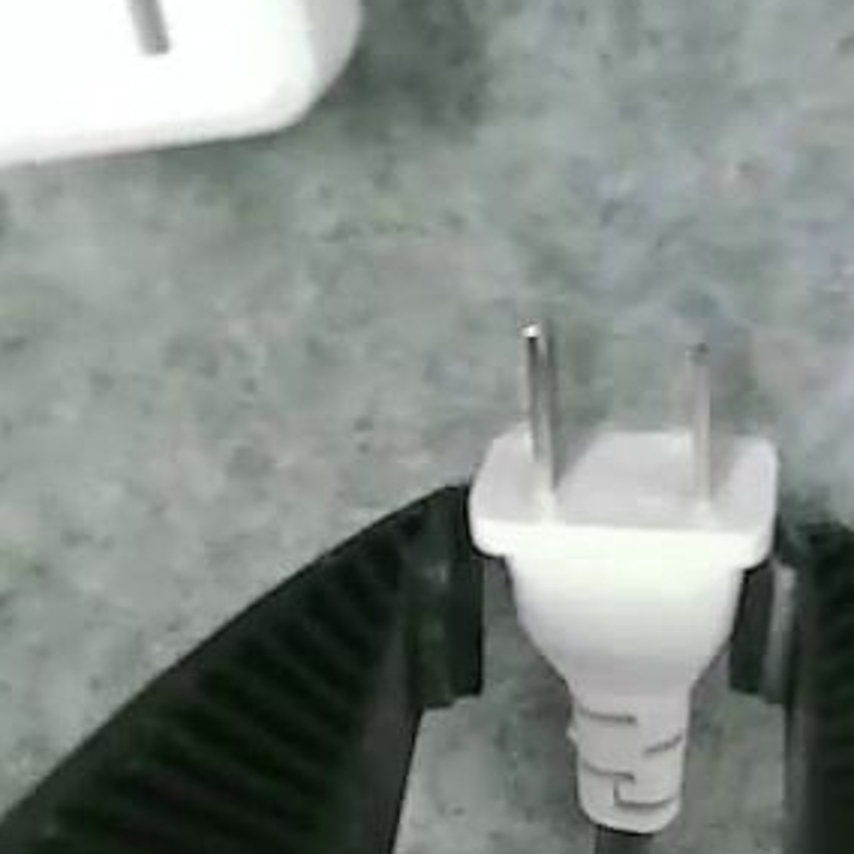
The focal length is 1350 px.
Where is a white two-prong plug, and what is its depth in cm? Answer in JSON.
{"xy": [629, 536], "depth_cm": 10.7}
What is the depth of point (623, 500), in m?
0.111
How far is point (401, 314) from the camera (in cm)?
11.3
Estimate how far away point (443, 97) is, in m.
0.103
